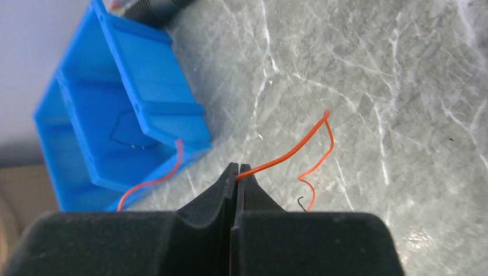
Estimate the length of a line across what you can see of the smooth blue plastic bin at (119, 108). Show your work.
Actual span ≈ 23.6 cm
Edge pixels: (74, 35), (142, 181)
Span in pixels = √((142 − 74)² + (181 − 35)²) = 161 px
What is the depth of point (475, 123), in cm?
21.4
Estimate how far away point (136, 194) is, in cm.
41.5
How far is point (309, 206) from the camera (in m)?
0.303
